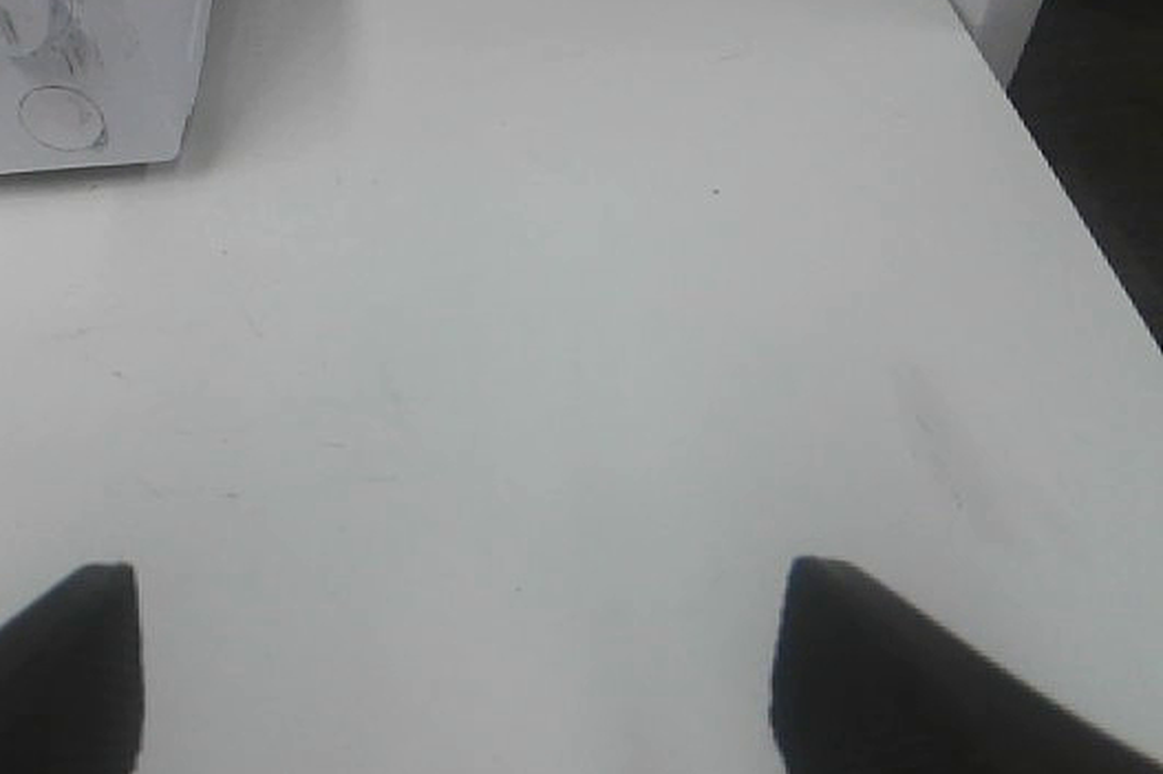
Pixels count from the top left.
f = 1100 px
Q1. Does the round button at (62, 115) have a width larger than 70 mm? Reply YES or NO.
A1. NO

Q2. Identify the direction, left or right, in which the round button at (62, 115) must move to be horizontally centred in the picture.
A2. right

